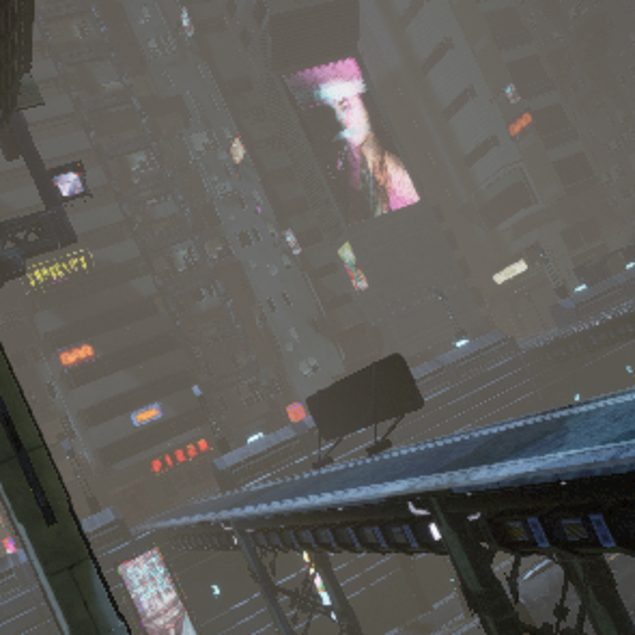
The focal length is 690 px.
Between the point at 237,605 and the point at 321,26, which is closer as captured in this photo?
the point at 237,605

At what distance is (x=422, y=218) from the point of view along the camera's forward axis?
65.9m

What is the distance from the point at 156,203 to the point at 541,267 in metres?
46.3

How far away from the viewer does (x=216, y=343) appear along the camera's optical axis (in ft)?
187

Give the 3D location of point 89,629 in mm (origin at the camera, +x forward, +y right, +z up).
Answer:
(9146, -3333, -4563)

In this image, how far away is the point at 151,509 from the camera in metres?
49.1

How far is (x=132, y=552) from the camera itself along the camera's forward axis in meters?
35.7

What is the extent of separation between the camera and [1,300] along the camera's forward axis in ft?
162

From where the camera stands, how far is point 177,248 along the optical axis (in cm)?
5654

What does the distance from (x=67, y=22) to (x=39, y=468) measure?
191 feet

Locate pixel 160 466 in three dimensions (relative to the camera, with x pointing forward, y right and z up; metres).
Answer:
(50.00, -11.97, -11.31)

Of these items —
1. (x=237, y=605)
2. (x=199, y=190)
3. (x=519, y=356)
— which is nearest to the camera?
(x=237, y=605)

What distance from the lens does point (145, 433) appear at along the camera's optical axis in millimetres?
47978

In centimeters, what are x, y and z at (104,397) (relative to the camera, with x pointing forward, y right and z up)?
(4721, -1524, -572)

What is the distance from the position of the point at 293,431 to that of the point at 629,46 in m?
71.3

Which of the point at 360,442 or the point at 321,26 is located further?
the point at 321,26

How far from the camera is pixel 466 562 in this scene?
45.7ft

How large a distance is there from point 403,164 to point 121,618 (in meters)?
64.9

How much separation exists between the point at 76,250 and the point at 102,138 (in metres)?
13.7

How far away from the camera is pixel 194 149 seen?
60.0 metres

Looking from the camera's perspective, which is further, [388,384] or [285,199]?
[285,199]

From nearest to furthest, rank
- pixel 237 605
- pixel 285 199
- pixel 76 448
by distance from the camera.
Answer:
1. pixel 237 605
2. pixel 76 448
3. pixel 285 199

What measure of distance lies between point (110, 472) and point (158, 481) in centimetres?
501
